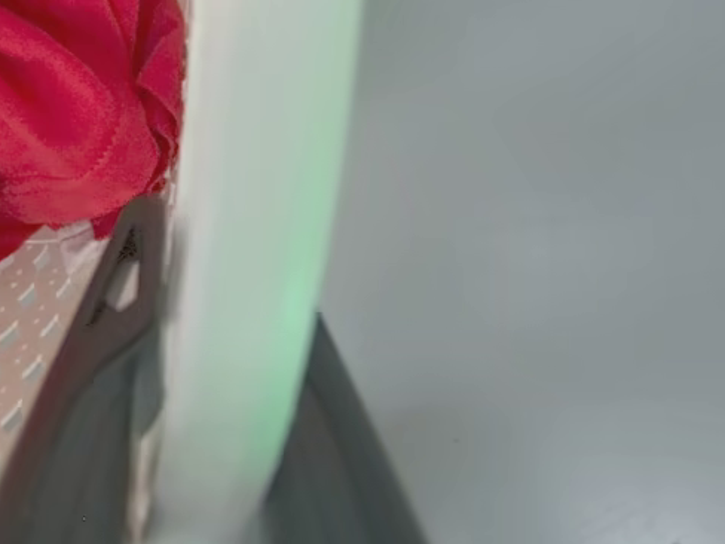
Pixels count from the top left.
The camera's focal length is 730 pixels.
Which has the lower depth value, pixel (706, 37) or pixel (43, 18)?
pixel (43, 18)
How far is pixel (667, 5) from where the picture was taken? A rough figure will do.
22 centimeters
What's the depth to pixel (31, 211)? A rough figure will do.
18 centimeters
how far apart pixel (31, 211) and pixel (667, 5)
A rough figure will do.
19 centimeters
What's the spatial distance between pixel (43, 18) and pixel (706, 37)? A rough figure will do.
19 centimeters
